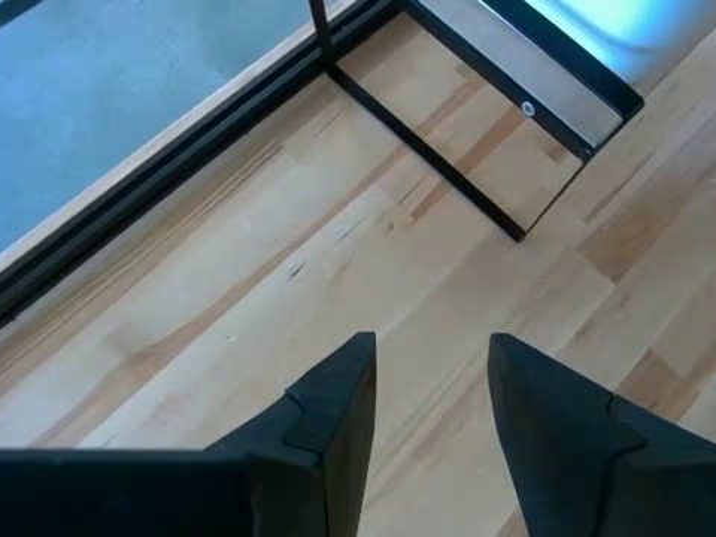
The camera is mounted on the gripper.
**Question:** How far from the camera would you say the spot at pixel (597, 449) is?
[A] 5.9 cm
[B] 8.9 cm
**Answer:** A

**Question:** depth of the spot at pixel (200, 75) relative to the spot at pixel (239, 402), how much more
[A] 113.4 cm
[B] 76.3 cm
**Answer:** A

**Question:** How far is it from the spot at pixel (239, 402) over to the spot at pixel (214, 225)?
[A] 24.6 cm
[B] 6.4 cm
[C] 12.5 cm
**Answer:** C

